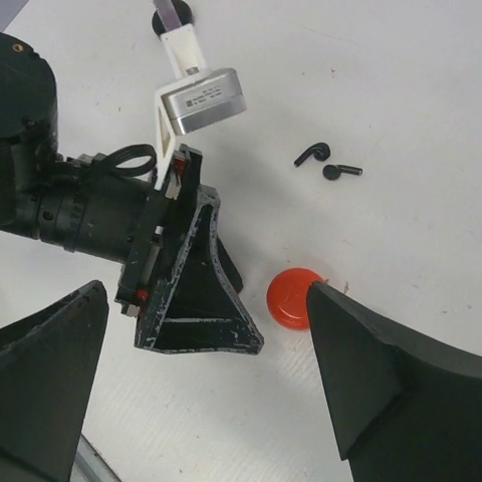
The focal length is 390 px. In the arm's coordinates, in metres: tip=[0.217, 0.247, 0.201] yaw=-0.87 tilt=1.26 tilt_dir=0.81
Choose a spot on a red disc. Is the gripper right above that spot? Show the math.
Red disc: at (288, 286)
Spot straight below the gripper: (282, 342)
Offset right in the picture ≈ 0.011 m
Offset up in the picture ≈ 0.039 m
Picture right, in the arm's axes = (cos(yaw), sin(yaw)) = (cos(-0.87), sin(-0.87)) = (0.645, -0.764)
Picture up, in the arm's axes = (-sin(yaw), cos(yaw)) = (0.764, 0.645)
Move = offset right · picture right + offset up · picture up = 0.011 · (0.645, -0.764) + 0.039 · (0.764, 0.645) = (0.037, 0.017) m
Target = tip + move = (0.217, 0.247) + (0.037, 0.017) = (0.254, 0.264) m
Length of the move = √(0.037² + 0.017²) = 0.041 m
Lined up (within 0.02 m)? 0.041 ≥ 0.02, so no
